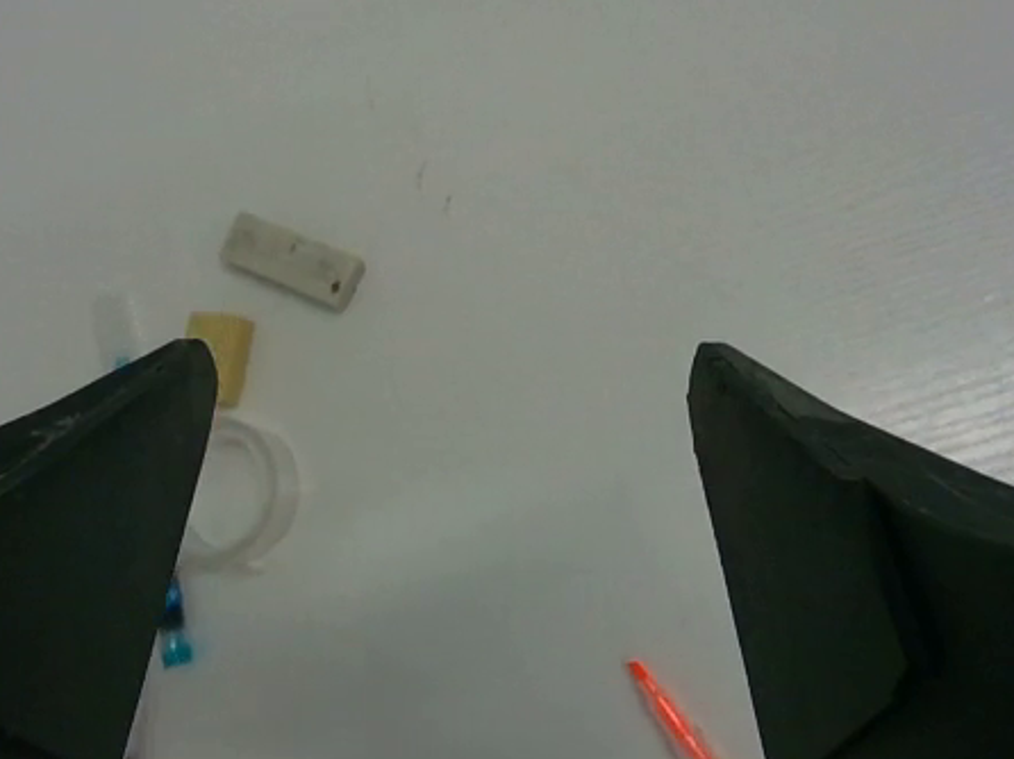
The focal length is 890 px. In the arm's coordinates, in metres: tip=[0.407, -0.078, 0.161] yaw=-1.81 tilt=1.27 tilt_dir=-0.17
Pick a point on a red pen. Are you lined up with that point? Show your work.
Red pen: pixel (680, 730)
Going straight down, the gripper lands at: (568, 482)
Error right in the picture ≈ 0.030 m
Error up in the picture ≈ -0.074 m
Picture right, in the arm's axes = (cos(yaw), sin(yaw)) = (cos(-1.81), sin(-1.81)) = (-0.237, -0.972)
Picture up, in the arm's axes = (-sin(yaw), cos(yaw)) = (0.972, -0.237)
Move = error right × picture right + error up × picture up = 0.030 × (-0.237, -0.972) + (-0.074) × (0.972, -0.237) = (-0.079, -0.012) m
New position = tip + move = (0.407, -0.078) + (-0.079, -0.012) = (0.328, -0.090) m
Distance to move = √((-0.079)² + (-0.012)²) = 0.080 m
Lined up (within 0.02 m)? 0.080 ≥ 0.02, so no
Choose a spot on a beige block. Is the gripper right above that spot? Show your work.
Beige block: pixel (226, 332)
Going straight down, the gripper lands at: (568, 482)
Error right in the picture ≈ -0.123 m
Error up in the picture ≈ 0.056 m
Picture right, in the arm's axes = (cos(yaw), sin(yaw)) = (cos(-1.81), sin(-1.81)) = (-0.237, -0.972)
Picture up, in the arm's axes = (-sin(yaw), cos(yaw)) = (0.972, -0.237)
Move = error right × picture right + error up × picture up = -0.123 × (-0.237, -0.972) + 0.056 × (0.972, -0.237) = (0.084, 0.106) m
New position = tip + move = (0.407, -0.078) + (0.084, 0.106) = (0.491, 0.028) m
Distance to move = √(0.084² + 0.106²) = 0.135 m
Lined up (within 0.02 m)? 0.135 ≥ 0.02, so no
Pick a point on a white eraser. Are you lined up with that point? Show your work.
White eraser: pixel (260, 248)
Going straight down, the gripper lands at: (568, 482)
Error right in the picture ≈ -0.112 m
Error up in the picture ≈ 0.089 m
Picture right, in the arm's axes = (cos(yaw), sin(yaw)) = (cos(-1.81), sin(-1.81)) = (-0.237, -0.972)
Picture up, in the arm's axes = (-sin(yaw), cos(yaw)) = (0.972, -0.237)
Move = error right × picture right + error up × picture up = -0.112 × (-0.237, -0.972) + 0.089 × (0.972, -0.237) = (0.113, 0.088) m
New position = tip + move = (0.407, -0.078) + (0.113, 0.088) = (0.520, 0.010) m
Distance to move = √(0.113² + 0.088²) = 0.143 m
Lined up (within 0.02 m)? 0.143 ≥ 0.02, so no
